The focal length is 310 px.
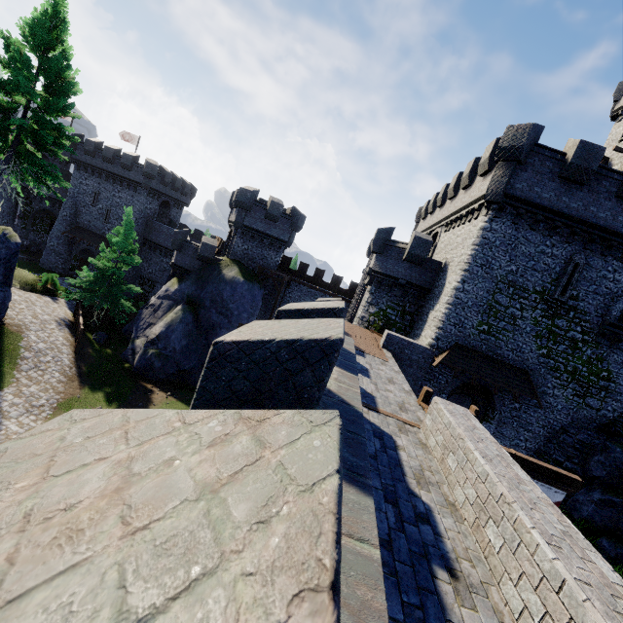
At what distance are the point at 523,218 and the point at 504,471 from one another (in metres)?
16.3

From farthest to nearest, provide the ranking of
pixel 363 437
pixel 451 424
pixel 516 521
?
pixel 451 424, pixel 516 521, pixel 363 437

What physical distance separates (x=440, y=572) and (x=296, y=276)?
104 ft

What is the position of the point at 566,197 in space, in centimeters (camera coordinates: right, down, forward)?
(1341, -602, 1641)

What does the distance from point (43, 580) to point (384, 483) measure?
5.98 m

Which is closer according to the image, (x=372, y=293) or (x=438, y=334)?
(x=438, y=334)

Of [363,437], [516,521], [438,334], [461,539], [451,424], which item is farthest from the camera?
[438,334]

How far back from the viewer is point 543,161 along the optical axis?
16328mm

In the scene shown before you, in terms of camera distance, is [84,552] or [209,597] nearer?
[209,597]

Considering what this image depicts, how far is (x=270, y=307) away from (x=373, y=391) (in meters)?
25.2

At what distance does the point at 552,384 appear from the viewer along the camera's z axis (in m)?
17.9

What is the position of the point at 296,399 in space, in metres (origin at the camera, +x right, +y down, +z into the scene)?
(-0.15, 0.89, 3.13)

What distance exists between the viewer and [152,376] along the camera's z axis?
81.6 ft

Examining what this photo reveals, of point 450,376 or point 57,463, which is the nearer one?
point 57,463

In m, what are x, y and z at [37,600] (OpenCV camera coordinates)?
(-0.52, 0.54, 0.59)

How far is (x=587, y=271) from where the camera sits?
1706 centimetres

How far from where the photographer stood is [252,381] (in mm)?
3156

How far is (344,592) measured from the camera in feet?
5.39

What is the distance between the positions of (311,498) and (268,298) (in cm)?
3398

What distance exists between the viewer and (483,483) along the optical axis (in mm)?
5344

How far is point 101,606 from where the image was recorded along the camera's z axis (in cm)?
57

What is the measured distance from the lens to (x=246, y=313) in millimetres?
28344

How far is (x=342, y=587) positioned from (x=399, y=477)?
16.2 ft
